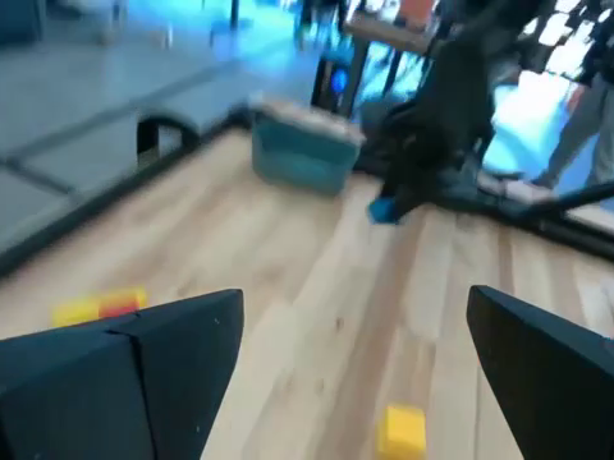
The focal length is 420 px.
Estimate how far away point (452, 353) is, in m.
0.424
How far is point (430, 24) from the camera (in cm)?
201.0
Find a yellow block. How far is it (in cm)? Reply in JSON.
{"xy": [403, 427], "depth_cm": 31.8}
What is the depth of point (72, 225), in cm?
44.6
